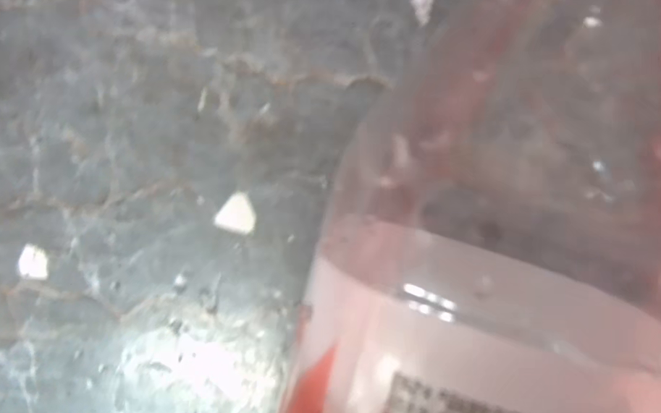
Input: What's the range from the camera to the surface at [93, 286]?
Output: Approximately 125 mm
Input: Tell me how far into the scene the surface at [251, 197] sits, measured from the camera.
Output: Approximately 116 mm
Input: The surface at [339, 71] is how far from the camera?
Output: Approximately 110 mm
Input: does the surface at [111, 150] exceed 200 mm in distance from the camera
Write 1 for yes and 0 for no.
Output: 0
Input: What's the camera depth reading for the surface at [441, 19]?
Output: Approximately 105 mm
Input: the camera and the surface at [59, 2] less than 200 mm apart? Write 1 for yes and 0 for no.
Output: 1
